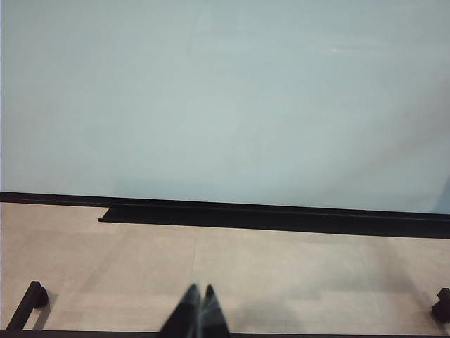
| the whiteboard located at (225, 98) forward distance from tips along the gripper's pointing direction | 25.1 centimetres |
